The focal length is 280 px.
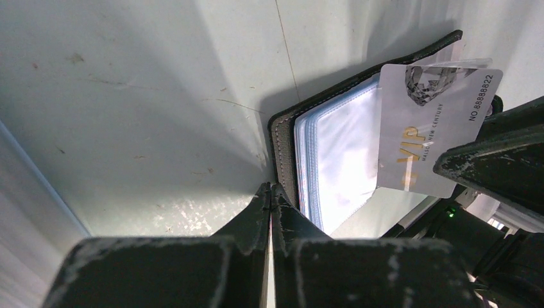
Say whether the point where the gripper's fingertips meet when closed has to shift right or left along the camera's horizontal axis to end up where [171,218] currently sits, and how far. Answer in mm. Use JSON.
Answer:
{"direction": "left", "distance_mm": 45}

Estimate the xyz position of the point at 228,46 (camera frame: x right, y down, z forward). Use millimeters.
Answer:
(-17, -41, 103)

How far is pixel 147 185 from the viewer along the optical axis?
11.1 centimetres

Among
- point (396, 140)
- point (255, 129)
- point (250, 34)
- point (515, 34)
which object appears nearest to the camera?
point (250, 34)

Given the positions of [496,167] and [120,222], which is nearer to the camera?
[120,222]

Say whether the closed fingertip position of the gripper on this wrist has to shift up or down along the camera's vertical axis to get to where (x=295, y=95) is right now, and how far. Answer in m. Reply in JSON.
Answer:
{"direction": "up", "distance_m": 0.047}

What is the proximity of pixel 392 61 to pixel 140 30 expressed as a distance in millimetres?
136

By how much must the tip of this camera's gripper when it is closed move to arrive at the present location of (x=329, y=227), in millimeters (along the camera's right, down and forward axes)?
(39, 30, 37)

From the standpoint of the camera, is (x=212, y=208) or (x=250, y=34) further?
(x=212, y=208)

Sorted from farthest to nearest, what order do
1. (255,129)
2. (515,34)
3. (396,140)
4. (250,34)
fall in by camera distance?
(515,34) > (396,140) > (255,129) > (250,34)

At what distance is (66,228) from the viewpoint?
101mm

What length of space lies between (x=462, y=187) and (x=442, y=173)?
251 millimetres

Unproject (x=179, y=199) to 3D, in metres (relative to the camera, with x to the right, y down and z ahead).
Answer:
(-0.042, 0.020, 0.123)

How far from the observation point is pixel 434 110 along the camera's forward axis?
149 millimetres

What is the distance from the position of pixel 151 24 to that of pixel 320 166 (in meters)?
0.103

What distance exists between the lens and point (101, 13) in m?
0.078

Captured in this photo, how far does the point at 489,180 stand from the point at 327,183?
0.269 ft

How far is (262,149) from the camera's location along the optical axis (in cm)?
13.7

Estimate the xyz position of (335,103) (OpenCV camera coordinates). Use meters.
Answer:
(0.031, -0.025, 0.138)

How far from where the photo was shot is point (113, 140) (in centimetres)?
9.6

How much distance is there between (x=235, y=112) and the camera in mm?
118

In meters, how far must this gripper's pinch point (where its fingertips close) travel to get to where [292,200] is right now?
0.016

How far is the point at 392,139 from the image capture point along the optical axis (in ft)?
0.555

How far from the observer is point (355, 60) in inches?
5.74

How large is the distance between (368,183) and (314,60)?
99 millimetres

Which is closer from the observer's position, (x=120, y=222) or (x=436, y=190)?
(x=120, y=222)
